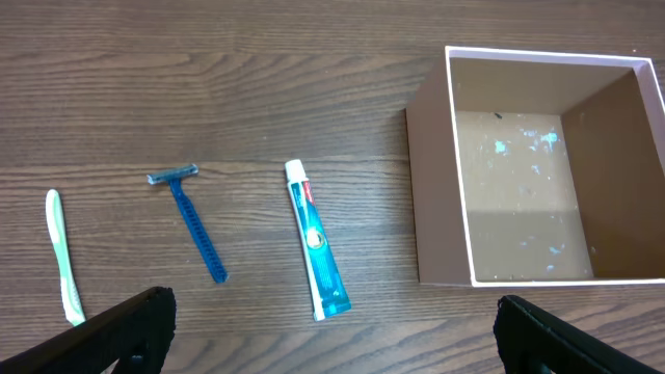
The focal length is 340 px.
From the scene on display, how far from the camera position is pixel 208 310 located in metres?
0.291

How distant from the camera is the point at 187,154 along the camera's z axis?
12.79 inches

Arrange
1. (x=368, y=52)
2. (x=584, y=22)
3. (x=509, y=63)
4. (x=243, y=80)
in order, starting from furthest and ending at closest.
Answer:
(x=584, y=22) → (x=368, y=52) → (x=243, y=80) → (x=509, y=63)

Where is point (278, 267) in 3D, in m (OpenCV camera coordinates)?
(-0.049, 0.072, 0.306)

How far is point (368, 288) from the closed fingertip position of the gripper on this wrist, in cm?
22.6

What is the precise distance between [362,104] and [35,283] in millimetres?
337

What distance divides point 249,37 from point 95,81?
0.161m

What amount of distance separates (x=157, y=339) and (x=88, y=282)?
26.0 centimetres

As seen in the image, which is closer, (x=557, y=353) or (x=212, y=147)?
(x=557, y=353)

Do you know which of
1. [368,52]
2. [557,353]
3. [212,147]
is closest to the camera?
[557,353]

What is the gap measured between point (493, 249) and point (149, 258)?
0.322 m

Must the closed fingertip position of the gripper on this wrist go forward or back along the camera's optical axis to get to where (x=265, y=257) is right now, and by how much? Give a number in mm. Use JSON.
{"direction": "forward", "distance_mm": 212}

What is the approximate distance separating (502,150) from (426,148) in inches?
4.60

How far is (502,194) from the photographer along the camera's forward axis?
1.142 ft

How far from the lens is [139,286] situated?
290mm

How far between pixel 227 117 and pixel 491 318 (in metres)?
0.322

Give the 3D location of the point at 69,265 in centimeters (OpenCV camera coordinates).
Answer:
(-22.5, 6.6, 28.4)

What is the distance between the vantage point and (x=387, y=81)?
0.370m

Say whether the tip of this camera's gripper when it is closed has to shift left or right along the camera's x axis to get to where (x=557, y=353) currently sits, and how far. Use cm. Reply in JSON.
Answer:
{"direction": "right", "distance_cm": 4.8}

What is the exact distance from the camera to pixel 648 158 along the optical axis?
0.283m

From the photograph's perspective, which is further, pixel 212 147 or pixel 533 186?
pixel 533 186

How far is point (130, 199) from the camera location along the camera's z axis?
307 mm

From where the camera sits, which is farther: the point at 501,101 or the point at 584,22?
the point at 584,22

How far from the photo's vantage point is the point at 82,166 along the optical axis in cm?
31.1

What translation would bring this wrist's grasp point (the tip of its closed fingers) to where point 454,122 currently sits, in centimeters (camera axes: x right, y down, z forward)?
(9.1, -8.3, 15.5)

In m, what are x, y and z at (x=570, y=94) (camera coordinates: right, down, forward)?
(0.239, -0.095, 0.336)

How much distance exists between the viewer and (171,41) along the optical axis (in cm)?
35.5
